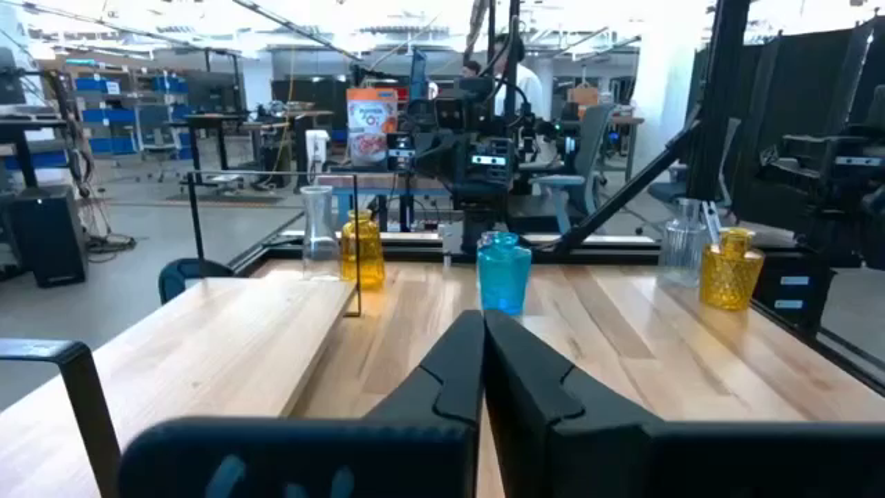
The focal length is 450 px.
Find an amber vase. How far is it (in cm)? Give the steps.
Location: (357, 220)
Endpoints: (361, 210), (364, 287)
Apparent span = √((364 - 361)² + (287 - 210)²) = 77 px
Physical span ≈ 11.4 cm
Distance from the camera = focal length · physical span / apparent span = 450 · 11.4 / 77 = 66.6 cm
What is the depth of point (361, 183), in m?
1.763
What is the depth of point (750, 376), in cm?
44.3
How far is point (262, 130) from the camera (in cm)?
427.4
